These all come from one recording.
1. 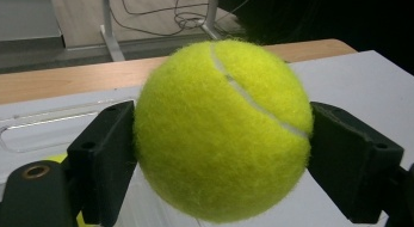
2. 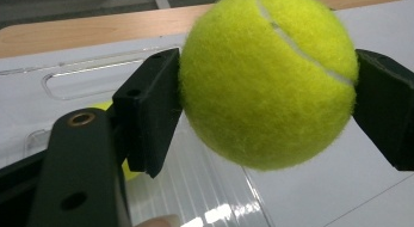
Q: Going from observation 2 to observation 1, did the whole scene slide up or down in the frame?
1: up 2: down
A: 2
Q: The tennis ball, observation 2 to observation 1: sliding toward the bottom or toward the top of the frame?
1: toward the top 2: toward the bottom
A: 2
